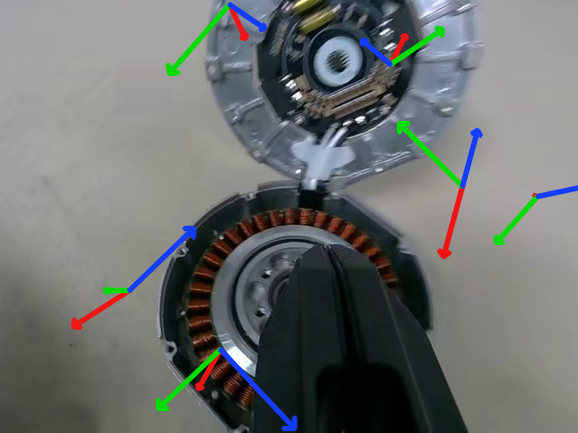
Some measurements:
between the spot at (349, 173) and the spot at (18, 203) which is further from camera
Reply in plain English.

Seen from the camera, of the spot at (349, 173) and the spot at (18, 203) the further one is the spot at (18, 203).

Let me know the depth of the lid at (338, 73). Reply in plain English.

Looking through the camera, the lid at (338, 73) is about 131 mm away.

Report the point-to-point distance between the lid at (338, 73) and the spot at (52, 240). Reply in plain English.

The Euclidean distance from the lid at (338, 73) to the spot at (52, 240) measures 145 mm.

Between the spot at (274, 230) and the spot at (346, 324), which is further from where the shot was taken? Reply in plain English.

Looking at the spot at (346, 324) and the spot at (274, 230), the one further back is the spot at (274, 230).

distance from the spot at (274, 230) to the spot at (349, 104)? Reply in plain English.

The Euclidean distance from the spot at (274, 230) to the spot at (349, 104) measures 56 mm.

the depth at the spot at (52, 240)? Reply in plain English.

From the viewpoint of this photo, the spot at (52, 240) is 161 mm away.

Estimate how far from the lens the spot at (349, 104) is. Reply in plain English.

The depth at the spot at (349, 104) is 134 mm.

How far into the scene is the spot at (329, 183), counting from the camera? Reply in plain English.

The camera is separated from the spot at (329, 183) by 142 mm.

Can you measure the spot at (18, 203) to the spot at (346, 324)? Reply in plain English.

Going straight from the spot at (18, 203) to the spot at (346, 324) covers 179 mm.

